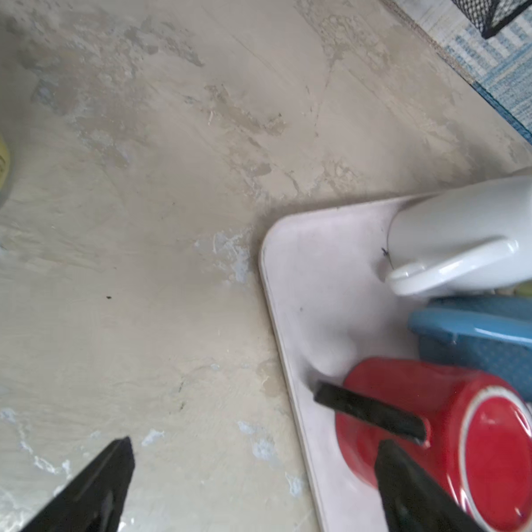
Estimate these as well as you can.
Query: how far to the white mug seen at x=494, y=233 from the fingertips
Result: Approximately 19.7 centimeters.
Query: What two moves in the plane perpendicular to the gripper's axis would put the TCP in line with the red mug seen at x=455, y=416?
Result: Right 10.2 centimeters, down 4.9 centimeters.
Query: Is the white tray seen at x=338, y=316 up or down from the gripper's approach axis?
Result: Down.
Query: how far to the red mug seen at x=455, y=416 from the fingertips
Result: Approximately 12.0 centimeters.
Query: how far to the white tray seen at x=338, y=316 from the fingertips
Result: Approximately 15.0 centimeters.
